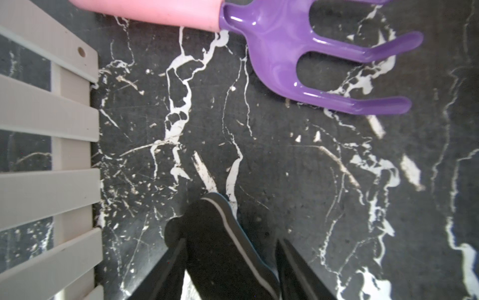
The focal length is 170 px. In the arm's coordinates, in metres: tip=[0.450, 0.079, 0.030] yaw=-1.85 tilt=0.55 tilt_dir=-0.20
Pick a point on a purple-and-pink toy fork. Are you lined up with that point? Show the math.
Purple-and-pink toy fork: at (272, 38)
Spot straight below the gripper: (234, 236)
Error right in the picture ≈ 0.023 m
Error up in the picture ≈ 0.115 m
Picture right, in the arm's axes = (cos(yaw), sin(yaw)) = (cos(-1.85), sin(-1.85)) = (-0.276, -0.961)
Picture up, in the arm's axes = (-sin(yaw), cos(yaw)) = (0.961, -0.276)
Move = error right × picture right + error up × picture up = 0.023 × (-0.276, -0.961) + 0.115 × (0.961, -0.276) = (0.104, -0.054) m
Goal = tip + move = (0.450, 0.079) + (0.104, -0.054) = (0.554, 0.025) m
Distance to move = √(0.104² + (-0.054)²) = 0.117 m
Lined up (within 0.02 m)? 0.117 ≥ 0.02, so no
